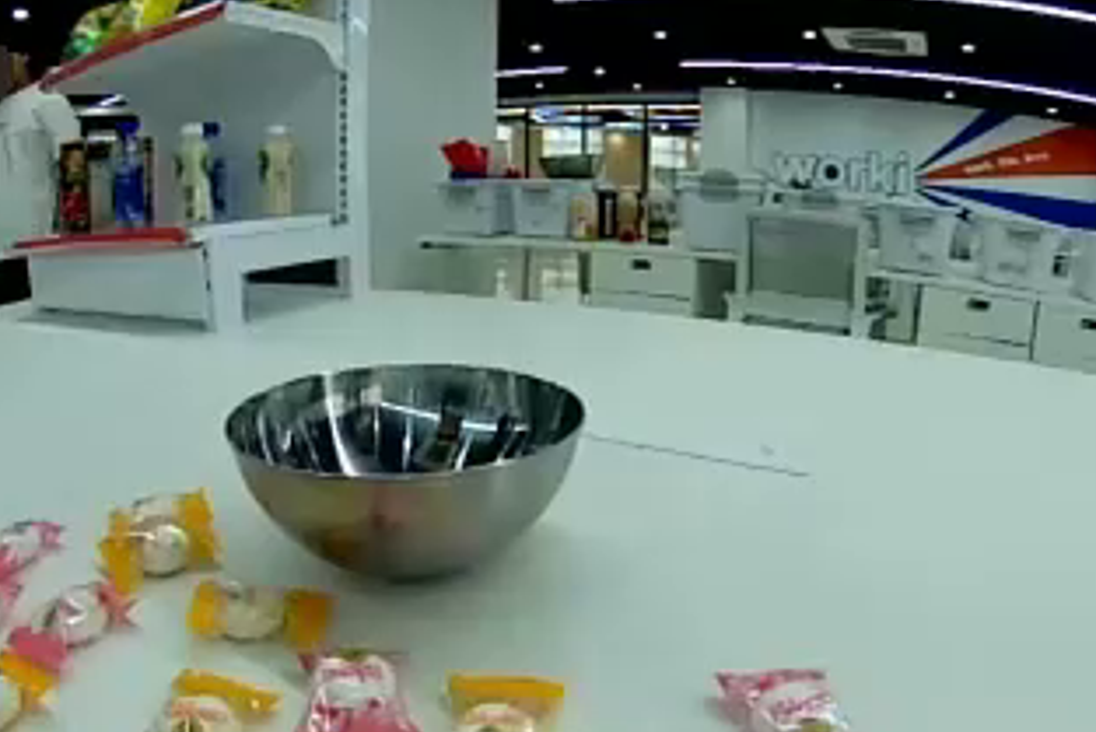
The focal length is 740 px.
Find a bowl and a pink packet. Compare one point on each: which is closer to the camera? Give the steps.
Bowl: at (365, 485), depth ≈ 32.0 cm
Pink packet: at (786, 705), depth ≈ 27.3 cm
Depths: 27.3 < 32.0
Closer to the camera: pink packet
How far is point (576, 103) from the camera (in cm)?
570.3
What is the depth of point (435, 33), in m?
3.136
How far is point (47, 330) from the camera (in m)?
1.196
